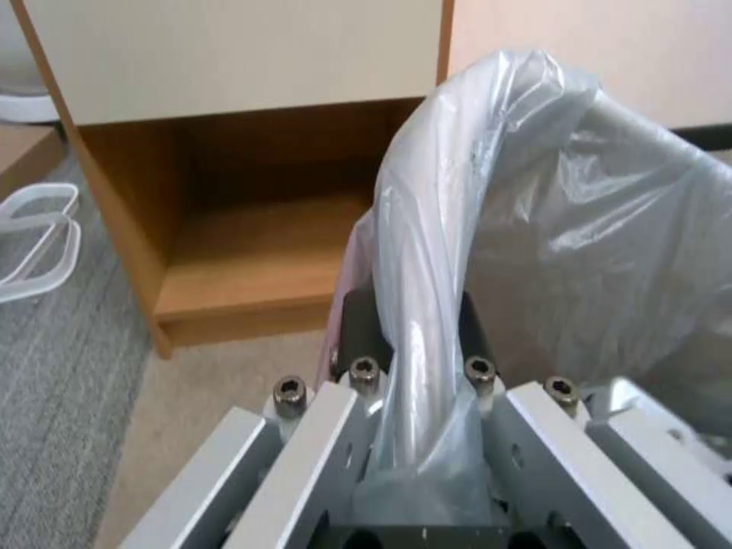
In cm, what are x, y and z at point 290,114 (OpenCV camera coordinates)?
(-14.0, -22.3, 68.9)

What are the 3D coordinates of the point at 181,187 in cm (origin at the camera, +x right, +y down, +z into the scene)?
(-31.2, -11.3, 62.9)

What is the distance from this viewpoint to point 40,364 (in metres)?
0.543

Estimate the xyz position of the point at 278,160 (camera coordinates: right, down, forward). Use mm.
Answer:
(-172, -170, 733)

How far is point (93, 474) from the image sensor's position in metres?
0.449

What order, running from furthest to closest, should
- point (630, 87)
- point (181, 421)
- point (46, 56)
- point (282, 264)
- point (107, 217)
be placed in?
1. point (630, 87)
2. point (282, 264)
3. point (181, 421)
4. point (107, 217)
5. point (46, 56)

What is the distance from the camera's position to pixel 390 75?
375mm

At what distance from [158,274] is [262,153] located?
0.917 feet

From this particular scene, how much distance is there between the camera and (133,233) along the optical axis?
0.462 metres

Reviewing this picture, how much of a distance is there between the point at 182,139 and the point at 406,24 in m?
0.461

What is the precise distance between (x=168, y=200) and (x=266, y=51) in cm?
31.7

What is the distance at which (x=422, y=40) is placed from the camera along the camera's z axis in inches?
14.20

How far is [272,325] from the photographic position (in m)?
0.556

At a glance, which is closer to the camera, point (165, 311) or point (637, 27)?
point (165, 311)

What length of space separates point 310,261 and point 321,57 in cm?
25.7

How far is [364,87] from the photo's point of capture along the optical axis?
1.242 feet

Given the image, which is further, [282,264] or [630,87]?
[630,87]

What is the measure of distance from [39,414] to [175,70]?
41.2cm

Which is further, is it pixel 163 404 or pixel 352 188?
pixel 352 188

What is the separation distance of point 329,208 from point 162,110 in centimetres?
31.5

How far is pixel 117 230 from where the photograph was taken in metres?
0.435

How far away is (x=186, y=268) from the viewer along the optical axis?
557mm

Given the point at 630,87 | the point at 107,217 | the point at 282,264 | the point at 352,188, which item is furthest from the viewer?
the point at 630,87
